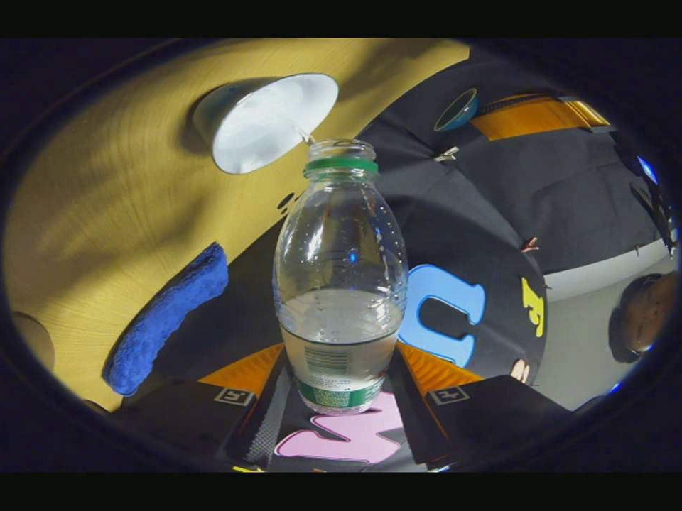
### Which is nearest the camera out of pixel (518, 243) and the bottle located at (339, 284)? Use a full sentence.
Pixel (518, 243) and the bottle located at (339, 284) differ in depth, and the closer of them is the bottle located at (339, 284).

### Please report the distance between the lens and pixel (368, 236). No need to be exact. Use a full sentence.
From where the picture was taken, pixel (368, 236) is about 95 mm away.

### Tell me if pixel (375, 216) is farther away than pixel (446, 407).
Yes

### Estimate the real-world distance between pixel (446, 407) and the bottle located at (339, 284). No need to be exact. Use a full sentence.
distance from pixel (446, 407) to the bottle located at (339, 284) is roughly 70 mm

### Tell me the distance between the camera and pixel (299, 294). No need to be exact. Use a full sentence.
From where the picture was taken, pixel (299, 294) is about 95 mm away.

